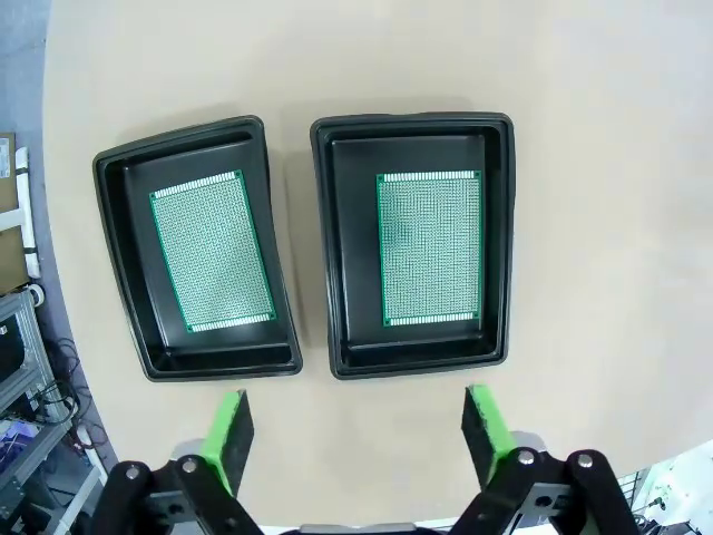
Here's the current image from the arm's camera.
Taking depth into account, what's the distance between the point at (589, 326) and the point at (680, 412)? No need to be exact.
Around 242 millimeters.
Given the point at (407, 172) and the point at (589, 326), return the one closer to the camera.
The point at (407, 172) is closest.
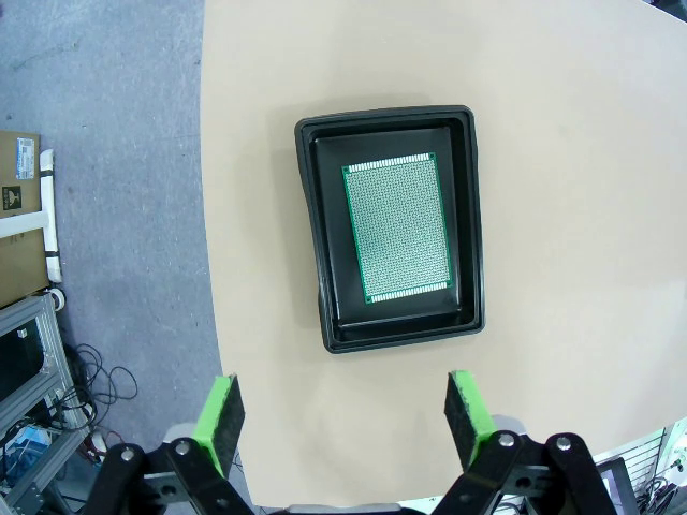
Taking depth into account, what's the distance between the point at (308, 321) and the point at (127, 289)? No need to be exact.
Around 1139 millimeters.
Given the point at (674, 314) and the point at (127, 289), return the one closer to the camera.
The point at (674, 314) is closest.
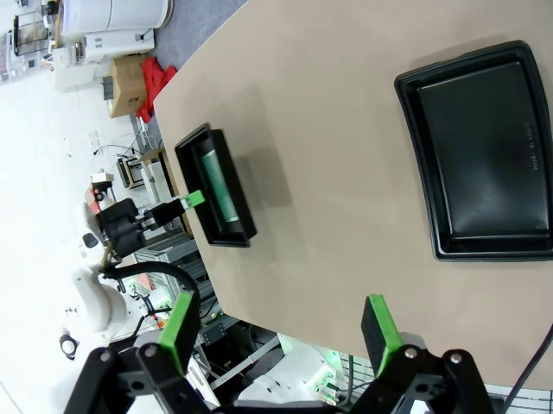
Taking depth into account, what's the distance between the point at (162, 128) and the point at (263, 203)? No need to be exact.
Around 377 millimeters.
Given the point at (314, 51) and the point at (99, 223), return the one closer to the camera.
The point at (314, 51) is closest.
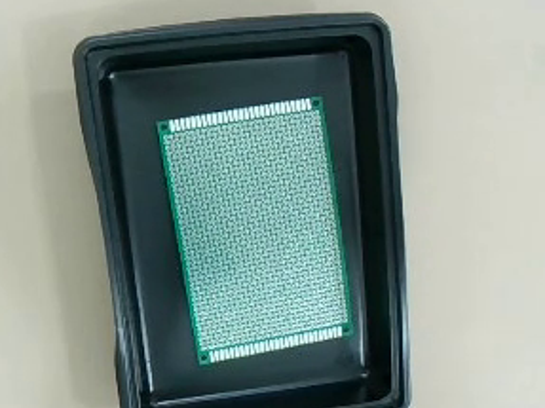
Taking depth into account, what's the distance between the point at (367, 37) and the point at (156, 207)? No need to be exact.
Around 126 millimeters.
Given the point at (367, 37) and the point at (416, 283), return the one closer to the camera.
The point at (367, 37) is closest.
